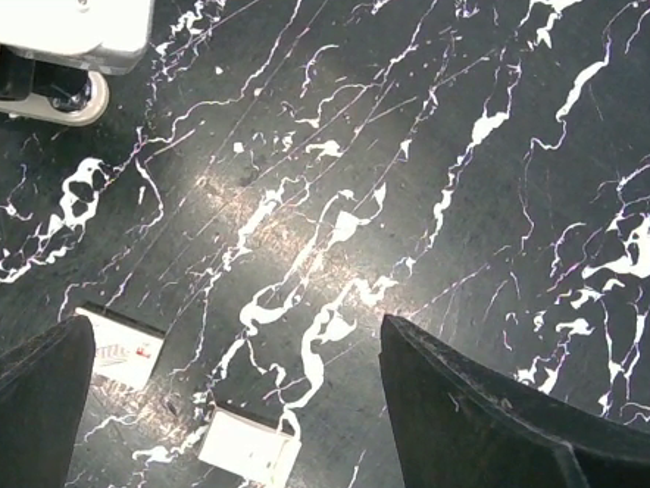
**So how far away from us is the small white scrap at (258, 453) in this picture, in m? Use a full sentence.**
The camera sees the small white scrap at (258, 453) at a depth of 0.333 m.

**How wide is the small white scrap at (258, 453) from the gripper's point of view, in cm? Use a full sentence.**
The small white scrap at (258, 453) measures 3.1 cm across.

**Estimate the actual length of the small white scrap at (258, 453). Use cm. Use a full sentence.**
In real life, the small white scrap at (258, 453) is about 5.2 cm long.

